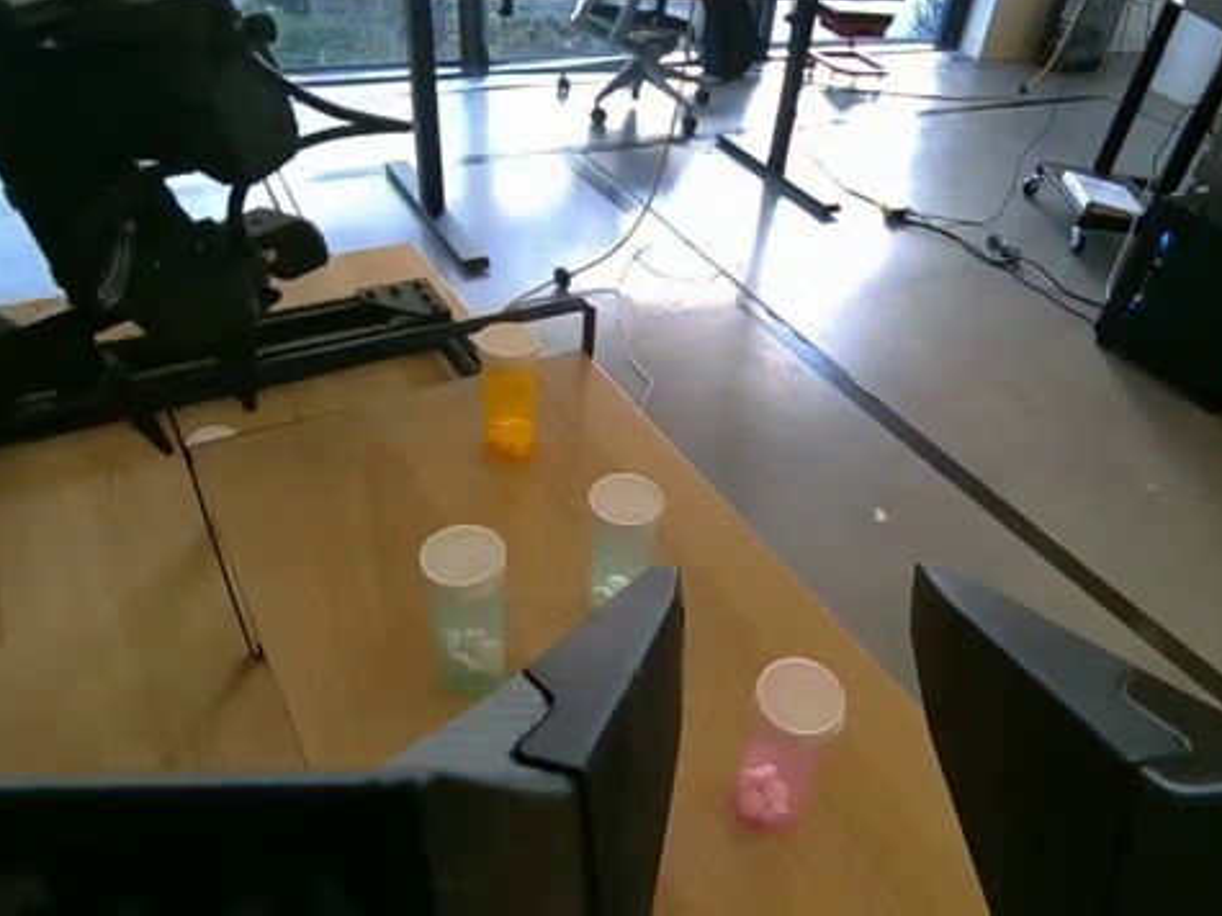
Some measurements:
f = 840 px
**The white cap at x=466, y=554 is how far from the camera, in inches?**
It's roughly 10.3 in from the lens.

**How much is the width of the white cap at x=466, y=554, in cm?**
2.6 cm wide.

